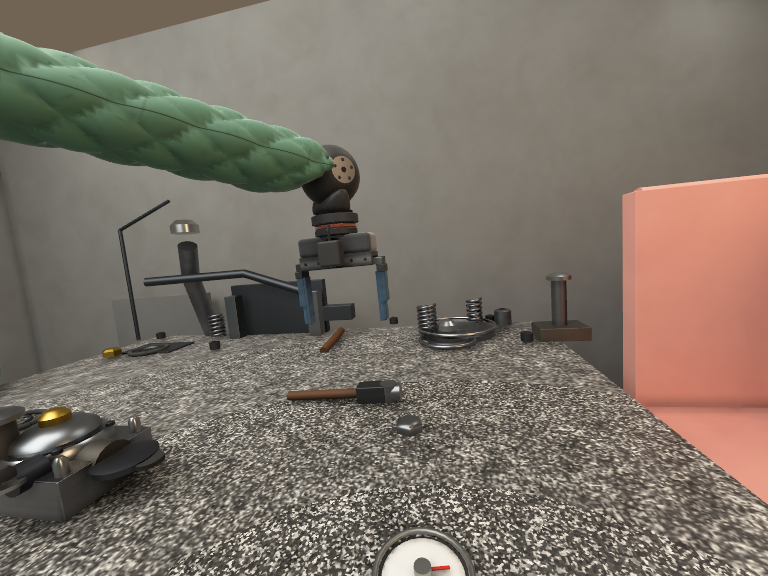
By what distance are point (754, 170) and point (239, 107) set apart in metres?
2.40

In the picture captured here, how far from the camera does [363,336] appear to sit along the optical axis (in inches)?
47.11

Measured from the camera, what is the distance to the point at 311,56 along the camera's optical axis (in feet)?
5.25

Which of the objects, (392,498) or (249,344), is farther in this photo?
(249,344)

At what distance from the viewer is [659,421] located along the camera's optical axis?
0.51 m

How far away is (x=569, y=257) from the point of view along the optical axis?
1.49 m

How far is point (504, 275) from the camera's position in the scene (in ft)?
5.11

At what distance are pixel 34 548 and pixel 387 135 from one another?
1664mm

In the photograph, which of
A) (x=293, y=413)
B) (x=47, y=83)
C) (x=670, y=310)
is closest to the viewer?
(x=47, y=83)

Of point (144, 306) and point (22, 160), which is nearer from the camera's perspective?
point (144, 306)

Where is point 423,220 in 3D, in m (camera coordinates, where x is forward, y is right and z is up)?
(1.597, 0.199, 0.339)

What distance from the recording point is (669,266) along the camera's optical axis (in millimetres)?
762

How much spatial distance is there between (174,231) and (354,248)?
1.09 metres

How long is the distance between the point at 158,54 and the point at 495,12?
69.89 inches

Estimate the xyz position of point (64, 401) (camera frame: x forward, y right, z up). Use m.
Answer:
(0.805, -0.810, -0.288)

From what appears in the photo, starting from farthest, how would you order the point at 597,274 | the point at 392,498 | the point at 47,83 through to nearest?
the point at 597,274 → the point at 392,498 → the point at 47,83

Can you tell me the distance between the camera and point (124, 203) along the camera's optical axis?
6.259 ft

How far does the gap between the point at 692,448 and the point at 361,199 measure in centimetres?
148.4

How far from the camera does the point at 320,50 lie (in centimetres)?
158.9

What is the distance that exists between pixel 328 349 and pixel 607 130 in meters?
1.52

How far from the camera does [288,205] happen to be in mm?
1719

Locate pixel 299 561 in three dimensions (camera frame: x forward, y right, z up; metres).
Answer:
(0.323, -0.086, -0.278)

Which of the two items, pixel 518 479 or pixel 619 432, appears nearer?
pixel 518 479
